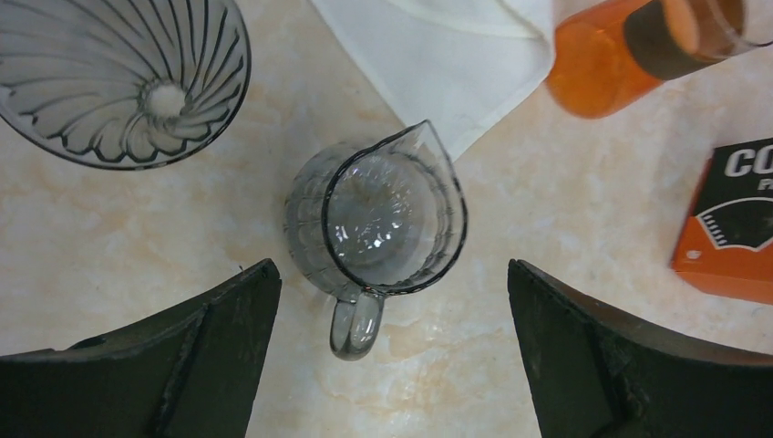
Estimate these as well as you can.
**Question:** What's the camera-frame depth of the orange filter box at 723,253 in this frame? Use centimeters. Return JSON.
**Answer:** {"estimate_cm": 32.9}

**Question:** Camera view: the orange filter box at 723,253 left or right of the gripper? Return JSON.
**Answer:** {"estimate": "right"}

